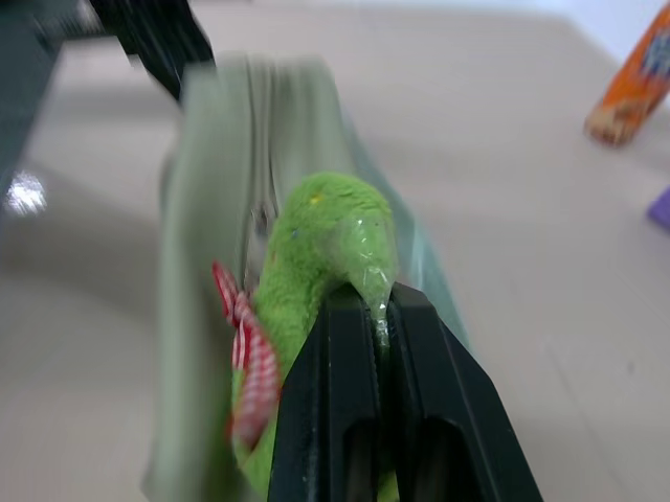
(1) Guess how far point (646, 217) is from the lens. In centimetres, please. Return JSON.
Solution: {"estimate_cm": 40.6}
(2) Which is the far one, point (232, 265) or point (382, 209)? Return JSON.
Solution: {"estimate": "point (232, 265)"}
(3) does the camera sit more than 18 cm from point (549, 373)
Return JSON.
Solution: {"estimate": true}
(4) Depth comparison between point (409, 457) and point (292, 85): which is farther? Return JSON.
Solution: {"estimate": "point (292, 85)"}
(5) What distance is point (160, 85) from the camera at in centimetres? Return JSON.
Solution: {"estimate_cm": 19.3}
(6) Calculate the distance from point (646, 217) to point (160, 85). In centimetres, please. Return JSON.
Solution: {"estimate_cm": 45.1}
